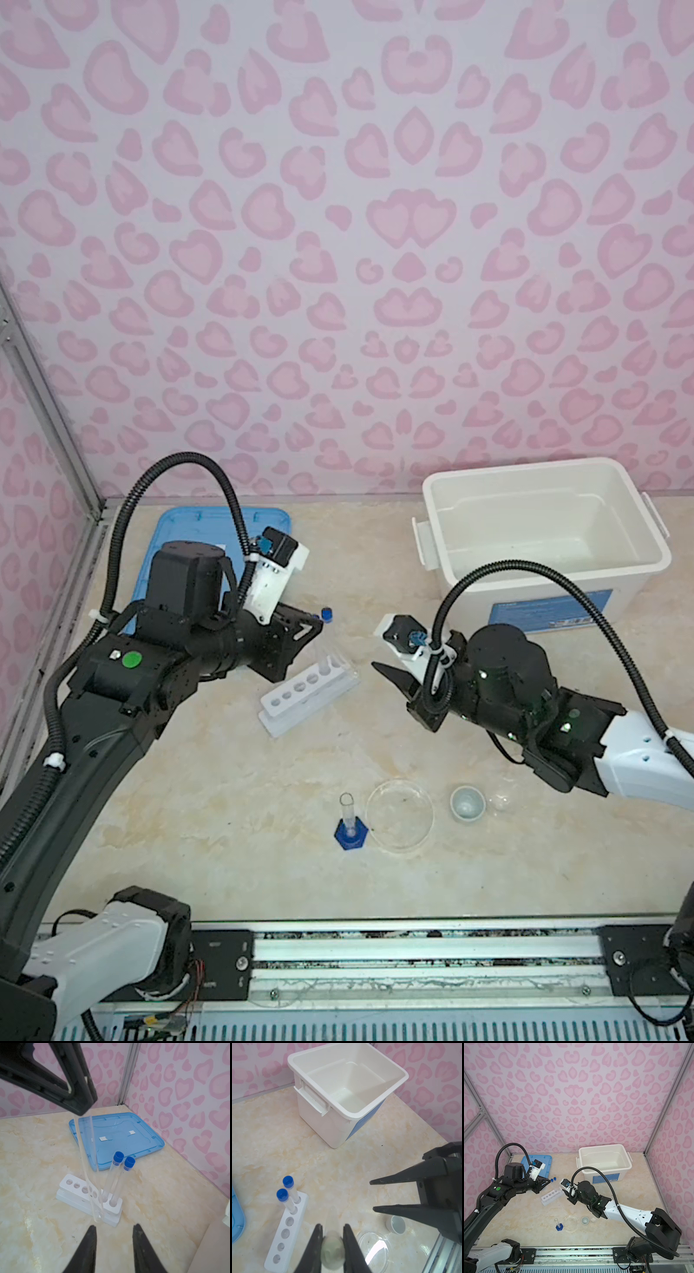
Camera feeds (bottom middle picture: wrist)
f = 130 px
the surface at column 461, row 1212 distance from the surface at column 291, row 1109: 493 mm
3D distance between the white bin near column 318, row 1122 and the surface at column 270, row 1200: 238 mm
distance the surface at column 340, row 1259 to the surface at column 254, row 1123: 451 mm
